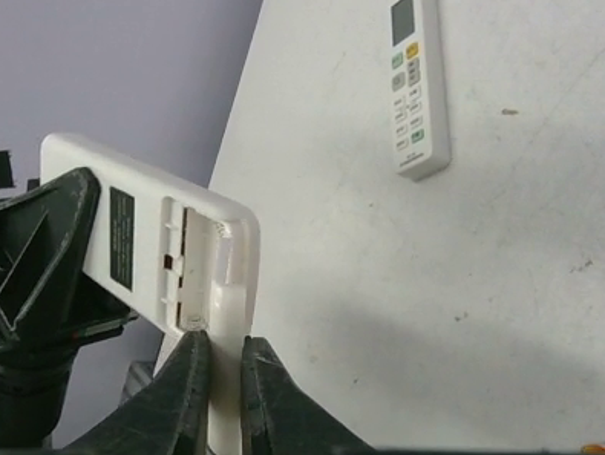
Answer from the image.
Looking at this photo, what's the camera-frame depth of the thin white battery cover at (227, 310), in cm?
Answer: 15.0 centimeters.
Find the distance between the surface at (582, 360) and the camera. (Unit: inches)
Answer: 12.4 inches.
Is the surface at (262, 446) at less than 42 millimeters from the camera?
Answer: Nope.
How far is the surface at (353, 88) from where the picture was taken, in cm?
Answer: 53.2 centimeters.
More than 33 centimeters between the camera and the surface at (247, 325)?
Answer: Nope.
